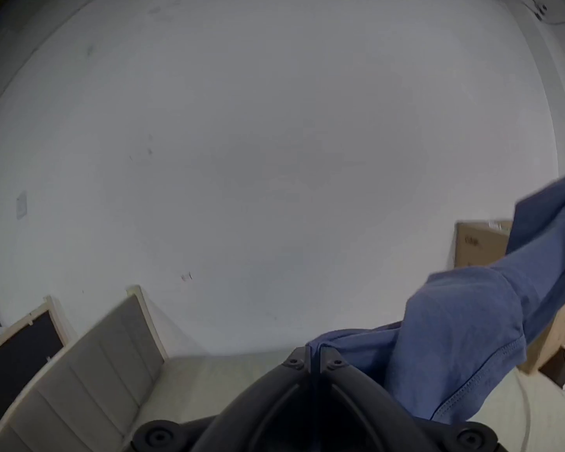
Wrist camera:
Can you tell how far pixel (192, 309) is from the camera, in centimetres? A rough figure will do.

87cm

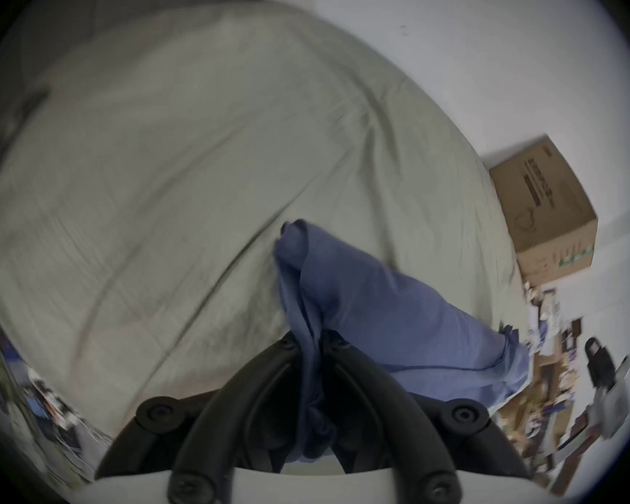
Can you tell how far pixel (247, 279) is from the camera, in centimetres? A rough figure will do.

13cm

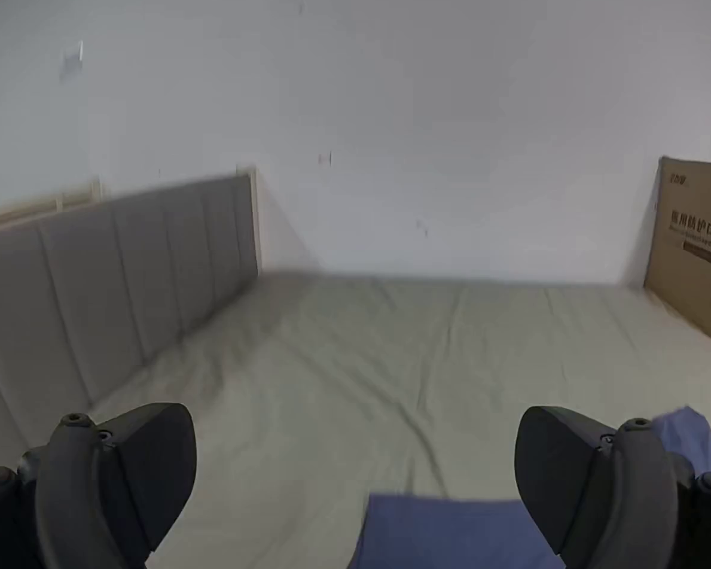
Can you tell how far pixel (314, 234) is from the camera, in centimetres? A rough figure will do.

118cm

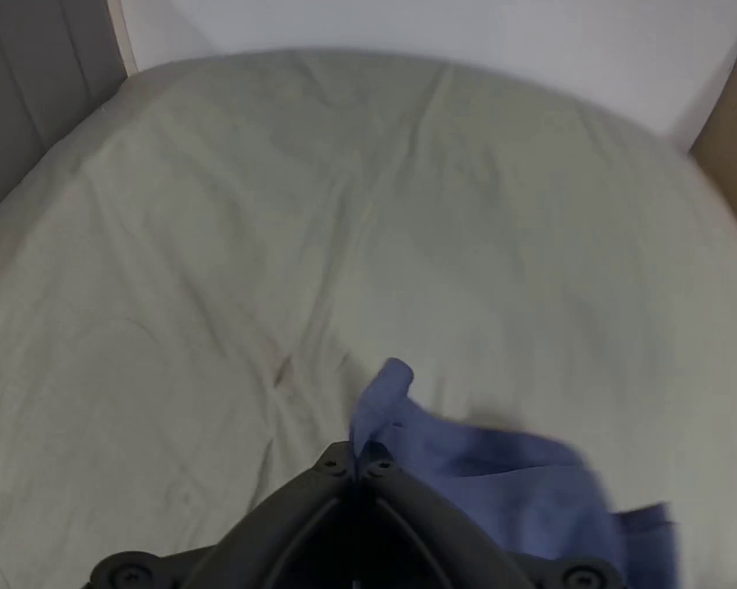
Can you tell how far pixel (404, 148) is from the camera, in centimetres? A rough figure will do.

33cm

